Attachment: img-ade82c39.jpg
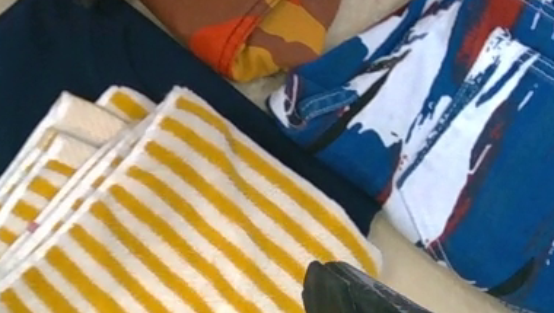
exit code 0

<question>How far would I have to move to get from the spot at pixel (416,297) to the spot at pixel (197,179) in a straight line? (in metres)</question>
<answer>~0.163 meters</answer>
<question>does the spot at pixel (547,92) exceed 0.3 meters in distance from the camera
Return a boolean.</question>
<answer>true</answer>
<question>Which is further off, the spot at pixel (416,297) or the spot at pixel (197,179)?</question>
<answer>the spot at pixel (416,297)</answer>
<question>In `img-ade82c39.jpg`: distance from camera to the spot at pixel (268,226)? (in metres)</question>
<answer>~0.325 meters</answer>
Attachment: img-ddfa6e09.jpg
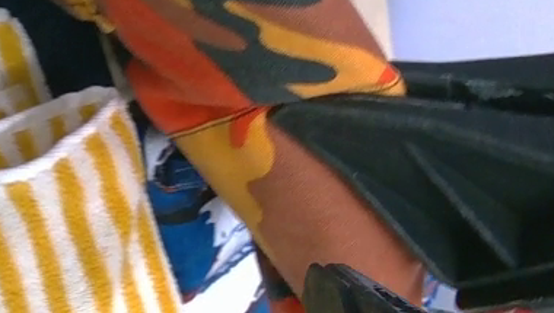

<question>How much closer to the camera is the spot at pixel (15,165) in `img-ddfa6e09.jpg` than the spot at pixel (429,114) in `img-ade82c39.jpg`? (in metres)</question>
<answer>0.217 meters</answer>
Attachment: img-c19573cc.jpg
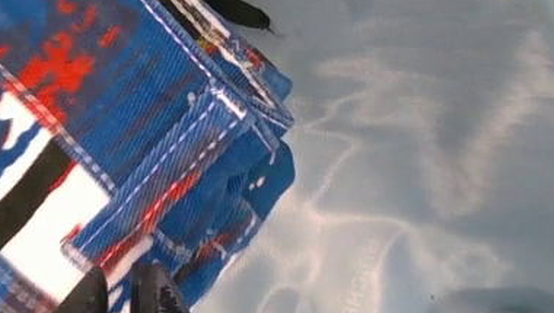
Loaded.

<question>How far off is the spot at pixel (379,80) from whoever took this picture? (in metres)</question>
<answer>~0.227 meters</answer>
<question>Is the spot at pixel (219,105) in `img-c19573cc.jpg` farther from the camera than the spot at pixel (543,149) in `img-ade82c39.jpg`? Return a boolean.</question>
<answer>false</answer>
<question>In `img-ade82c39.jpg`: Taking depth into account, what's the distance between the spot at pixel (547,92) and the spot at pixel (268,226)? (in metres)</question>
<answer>~0.206 meters</answer>
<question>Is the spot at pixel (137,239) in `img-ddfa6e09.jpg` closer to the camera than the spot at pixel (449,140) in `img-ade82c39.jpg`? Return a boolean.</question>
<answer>true</answer>
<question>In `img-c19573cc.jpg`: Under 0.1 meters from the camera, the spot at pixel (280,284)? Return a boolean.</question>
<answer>false</answer>
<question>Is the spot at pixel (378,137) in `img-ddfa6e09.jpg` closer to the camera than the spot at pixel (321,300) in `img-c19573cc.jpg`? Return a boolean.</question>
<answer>true</answer>
